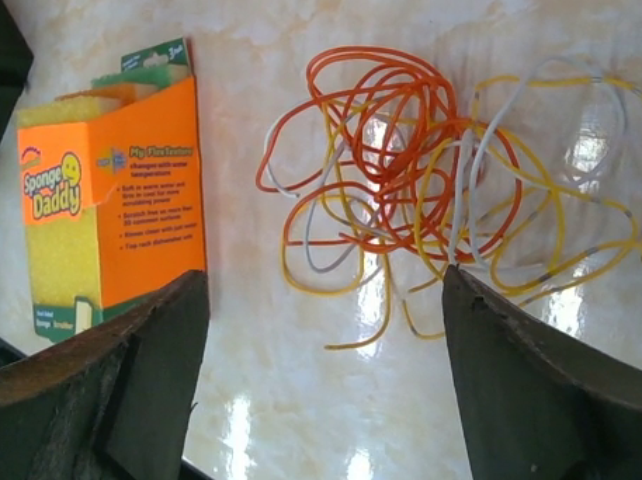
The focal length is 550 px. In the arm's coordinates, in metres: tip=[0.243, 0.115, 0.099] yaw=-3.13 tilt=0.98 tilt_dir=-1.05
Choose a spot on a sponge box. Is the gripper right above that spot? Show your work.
Sponge box: pixel (115, 209)
Going straight down, the gripper lands at: (450, 249)
Gap right in the image ≈ -0.152 m
Gap up in the image ≈ 0.012 m
Image right, in the arm's axes = (cos(yaw), sin(yaw)) = (cos(-3.13), sin(-3.13)) = (-1.000, -0.012)
Image up, in the arm's axes = (-sin(yaw), cos(yaw)) = (0.012, -1.000)
Move = gap right × image right + gap up × image up = -0.152 × (-1.000, -0.012) + 0.012 × (0.012, -1.000) = (0.152, -0.010) m
Target = tip + move = (0.243, 0.115) + (0.152, -0.010) = (0.395, 0.105) m
Length of the move = √(0.152² + (-0.010)²) = 0.152 m
Lined up (within 0.02 m)? 0.152 ≥ 0.02, so no
